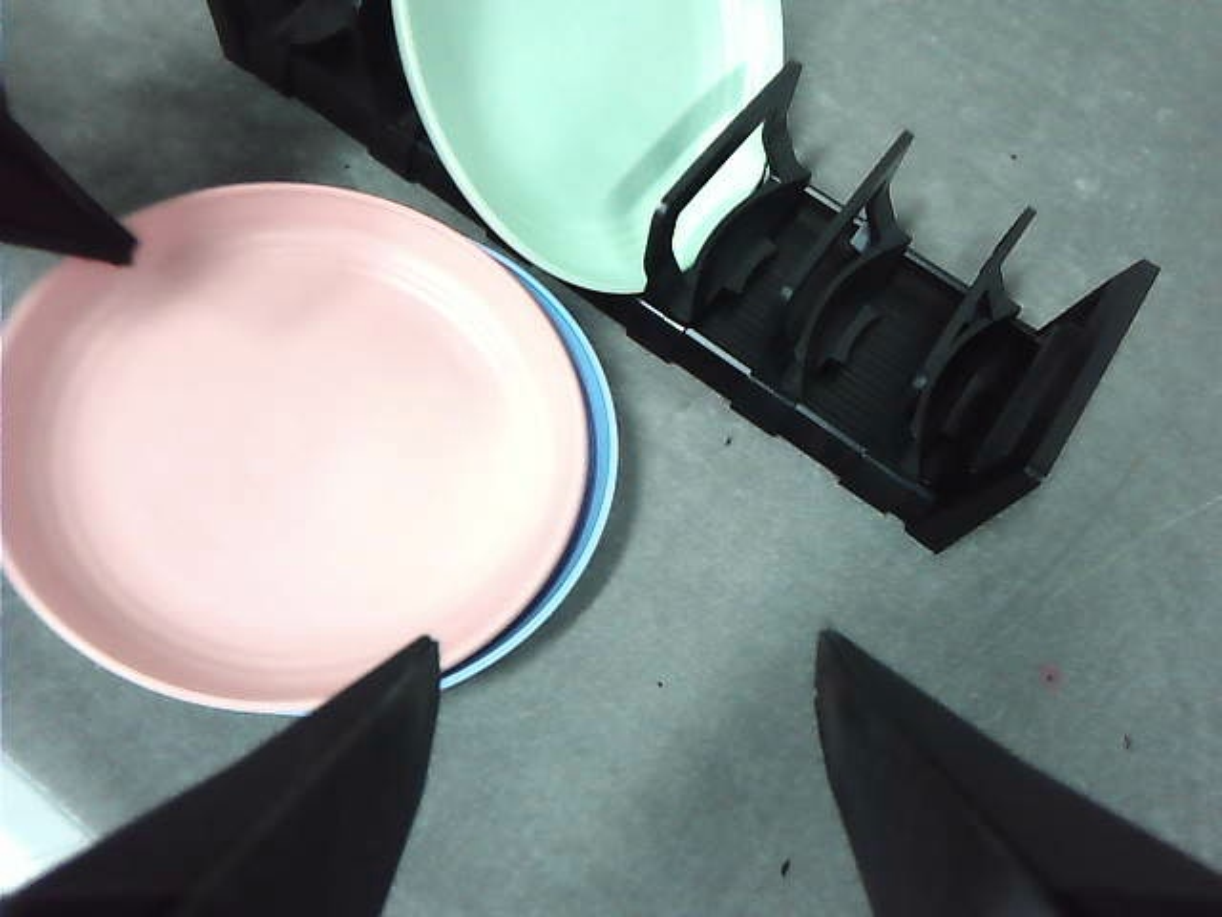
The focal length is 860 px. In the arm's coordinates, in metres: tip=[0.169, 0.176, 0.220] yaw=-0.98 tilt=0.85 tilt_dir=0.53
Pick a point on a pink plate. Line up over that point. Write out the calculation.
Pink plate: pixel (298, 444)
Spot straight below the gripper: (583, 807)
Offset right in the picture ≈ -0.114 m
Offset up in the picture ≈ 0.127 m
Picture right, in the arm's axes = (cos(yaw), sin(yaw)) = (cos(-0.98), sin(-0.98)) = (0.557, -0.830)
Picture up, in the arm's axes = (-sin(yaw), cos(yaw)) = (0.830, 0.557)
Move = offset right × picture right + offset up × picture up = -0.114 × (0.557, -0.830) + 0.127 × (0.830, 0.557) = (0.042, 0.165) m
Target = tip + move = (0.169, 0.176) + (0.042, 0.165) = (0.211, 0.341) m
Length of the move = √(0.042² + 0.165²) = 0.170 m
Already lined up (within 0.02 m)? 0.170 ≥ 0.02, so no
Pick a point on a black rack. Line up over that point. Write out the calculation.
Black rack: pixel (850, 335)
Spot straight below the gripper: (583, 807)
Offset right in the picture ≈ 0.112 m
Offset up in the picture ≈ 0.194 m
Picture right, in the arm's axes = (cos(yaw), sin(yaw)) = (cos(-0.98), sin(-0.98)) = (0.557, -0.830)
Picture up, in the arm's axes = (-sin(yaw), cos(yaw)) = (0.830, 0.557)
Move = offset right × picture right + offset up × picture up = 0.112 × (0.557, -0.830) + 0.194 × (0.830, 0.557) = (0.223, 0.015) m
Target = tip + move = (0.169, 0.176) + (0.223, 0.015) = (0.392, 0.191) m
Length of the move = √(0.223² + 0.015²) = 0.224 m
Already lined up (within 0.02 m)? 0.224 ≥ 0.02, so no
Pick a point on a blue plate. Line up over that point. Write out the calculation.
Blue plate: pixel (604, 438)
Spot straight below the gripper: (583, 807)
Offset right in the picture ≈ 0.004 m
Offset up in the picture ≈ 0.130 m
Picture right, in the arm's axes = (cos(yaw), sin(yaw)) = (cos(-0.98), sin(-0.98)) = (0.557, -0.830)
Picture up, in the arm's axes = (-sin(yaw), cos(yaw)) = (0.830, 0.557)
Move = offset right × picture right + offset up × picture up = 0.004 × (0.557, -0.830) + 0.130 × (0.830, 0.557) = (0.110, 0.069) m
Target = tip + move = (0.169, 0.176) + (0.110, 0.069) = (0.279, 0.245) m
Length of the move = √(0.110² + 0.069²) = 0.130 m
Already lined up (within 0.02 m)? 0.130 ≥ 0.02, so no
